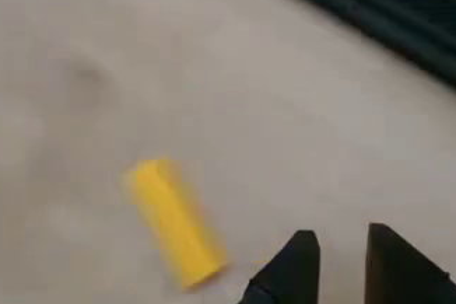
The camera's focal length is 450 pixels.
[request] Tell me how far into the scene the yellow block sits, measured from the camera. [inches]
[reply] around 10.4 inches
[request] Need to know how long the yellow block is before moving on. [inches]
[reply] around 3.1 inches
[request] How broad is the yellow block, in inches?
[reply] around 1.1 inches
